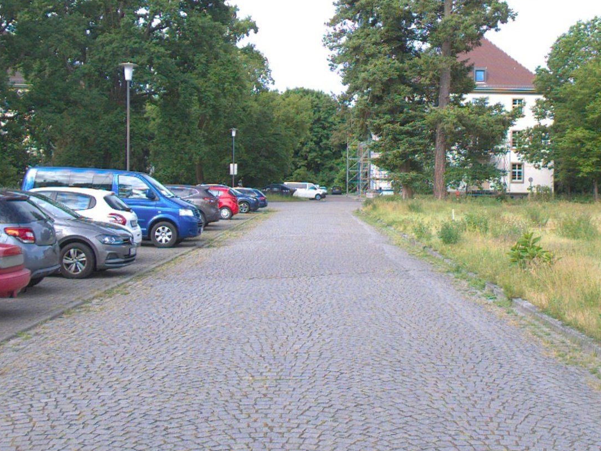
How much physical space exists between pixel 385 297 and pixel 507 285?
1.74 metres

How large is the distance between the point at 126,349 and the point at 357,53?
2244 inches

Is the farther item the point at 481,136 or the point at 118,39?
the point at 118,39

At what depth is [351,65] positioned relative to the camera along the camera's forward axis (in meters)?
71.9

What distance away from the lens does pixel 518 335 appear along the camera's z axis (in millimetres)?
9719

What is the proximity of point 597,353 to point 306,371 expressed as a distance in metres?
3.07

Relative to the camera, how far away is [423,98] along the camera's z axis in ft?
224

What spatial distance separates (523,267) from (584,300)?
12.1ft

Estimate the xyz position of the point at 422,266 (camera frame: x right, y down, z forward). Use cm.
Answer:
(244, 79, 1796)

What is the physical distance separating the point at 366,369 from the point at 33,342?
3.98m

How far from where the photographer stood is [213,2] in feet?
256

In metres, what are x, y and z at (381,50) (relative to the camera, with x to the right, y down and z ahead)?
(5.80, -11.94, 63.93)

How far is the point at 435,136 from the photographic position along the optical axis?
6458 centimetres

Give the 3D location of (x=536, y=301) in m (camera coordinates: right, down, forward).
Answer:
(3.16, 0.97, 11.95)

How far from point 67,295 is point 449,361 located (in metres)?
7.34

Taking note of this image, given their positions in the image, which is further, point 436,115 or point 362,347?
point 436,115

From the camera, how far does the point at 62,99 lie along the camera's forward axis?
63.3m

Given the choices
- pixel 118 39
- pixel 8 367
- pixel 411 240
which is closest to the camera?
pixel 8 367

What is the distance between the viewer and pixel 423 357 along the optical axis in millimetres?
8140

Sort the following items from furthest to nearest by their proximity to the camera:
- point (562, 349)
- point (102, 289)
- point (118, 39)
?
point (118, 39) → point (102, 289) → point (562, 349)

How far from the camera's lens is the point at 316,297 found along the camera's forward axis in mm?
12457

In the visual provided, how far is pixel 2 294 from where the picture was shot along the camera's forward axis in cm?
1054
